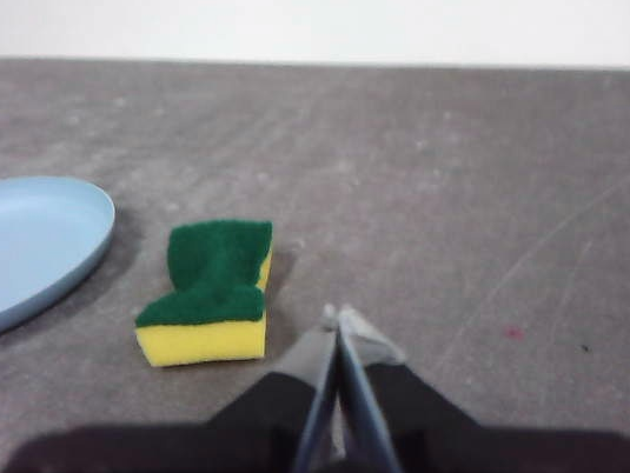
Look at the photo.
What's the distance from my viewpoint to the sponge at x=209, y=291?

0.30 m or so.

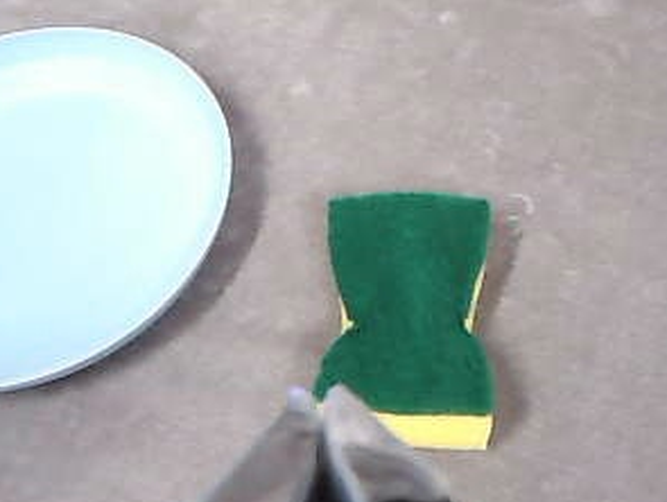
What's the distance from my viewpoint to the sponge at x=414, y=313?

0.39 m or so.

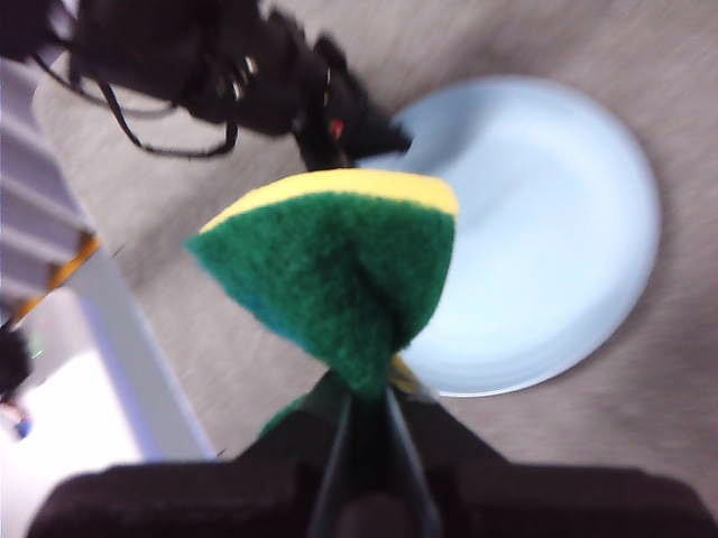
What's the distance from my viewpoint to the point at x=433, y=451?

0.08 m or so.

